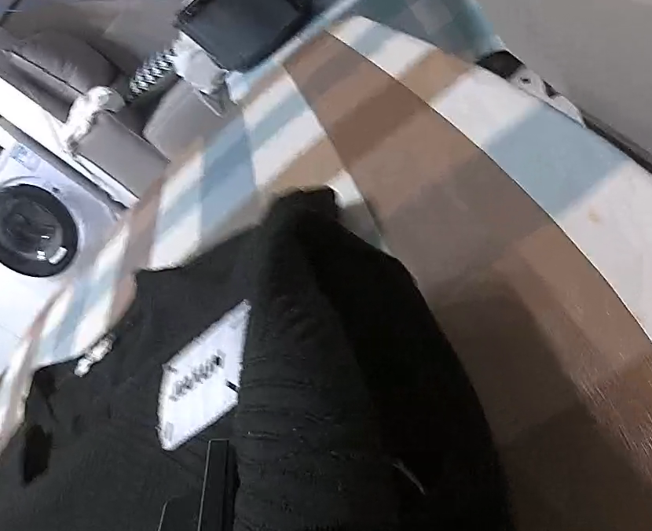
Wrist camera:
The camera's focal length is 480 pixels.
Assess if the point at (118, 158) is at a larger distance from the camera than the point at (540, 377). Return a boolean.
True
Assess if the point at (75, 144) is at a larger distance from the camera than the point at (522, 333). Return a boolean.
True
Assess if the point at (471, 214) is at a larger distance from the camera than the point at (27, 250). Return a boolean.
False
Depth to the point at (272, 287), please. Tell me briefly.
The camera is 13 centimeters from the point at (272, 287).
